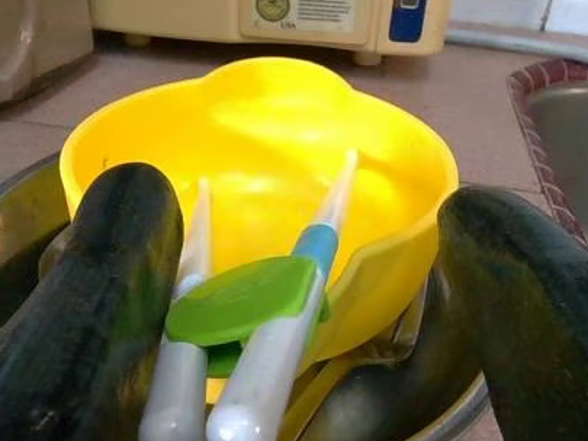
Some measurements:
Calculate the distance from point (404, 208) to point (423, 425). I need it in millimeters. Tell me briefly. Best guess: 79 mm.
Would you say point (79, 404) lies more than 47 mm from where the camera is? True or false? true
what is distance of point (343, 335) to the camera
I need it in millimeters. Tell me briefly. Looks like 139 mm.
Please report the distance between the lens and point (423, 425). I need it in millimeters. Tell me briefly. 132 mm or so.
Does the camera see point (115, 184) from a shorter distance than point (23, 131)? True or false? true
